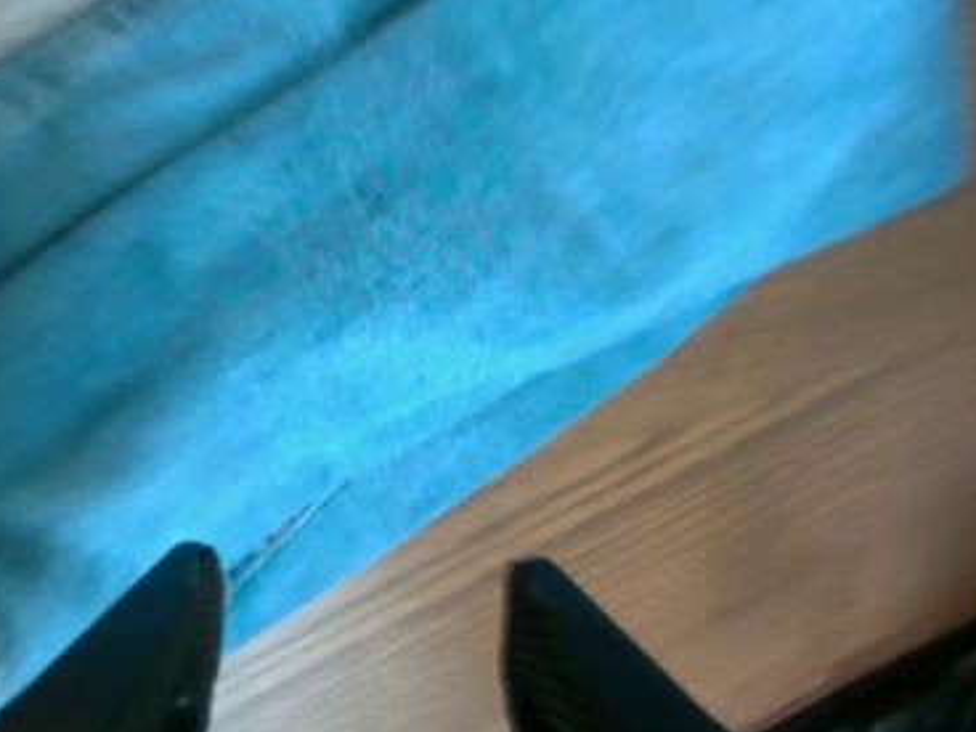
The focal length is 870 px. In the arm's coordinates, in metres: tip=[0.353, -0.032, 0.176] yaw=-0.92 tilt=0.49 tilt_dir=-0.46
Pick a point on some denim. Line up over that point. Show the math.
Denim: at (274, 247)
Where the gripper would land: (115, 279)
Error right in the picture ≈ 0.044 m
Error up in the picture ≈ 0.005 m
Picture right, in the arm's axes = (cos(yaw), sin(yaw)) = (cos(-0.92), sin(-0.92)) = (0.606, -0.796)
Picture up, in the arm's axes = (-sin(yaw), cos(yaw)) = (0.796, 0.606)
Move = error right × picture right + error up × picture up = 0.044 × (0.606, -0.796) + 0.005 × (0.796, 0.606) = (0.031, -0.032) m
Target = tip + move = (0.353, -0.032) + (0.031, -0.032) = (0.384, -0.064) m
Distance to move = √(0.031² + (-0.032)²) = 0.045 m
Already lined up (within 0.02 m)? 0.045 ≥ 0.02, so no
